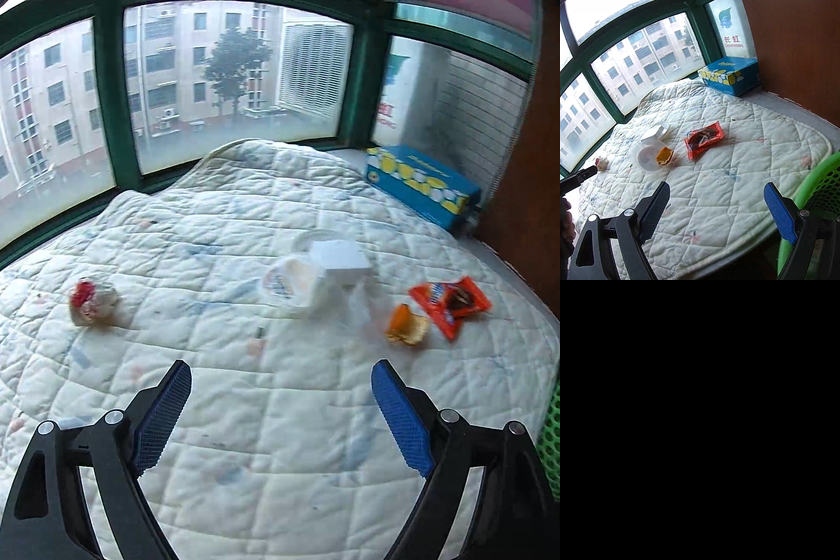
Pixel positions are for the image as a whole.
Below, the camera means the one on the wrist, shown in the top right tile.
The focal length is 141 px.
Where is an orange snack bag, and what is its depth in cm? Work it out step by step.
Position in the image: (704, 139)
Opposite edges: (686, 148), (724, 133)
Span in the image = sqrt((724 - 686)**2 + (148 - 133)**2) = 41 px
Physical span ~ 9.0 cm
Distance = focal length * physical span / span in the image = 141 * 9.0 / 41 = 31.0 cm
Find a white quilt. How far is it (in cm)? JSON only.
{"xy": [727, 181], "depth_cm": 25.2}
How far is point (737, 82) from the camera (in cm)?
39.3
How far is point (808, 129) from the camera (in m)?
0.260
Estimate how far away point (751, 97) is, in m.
0.412
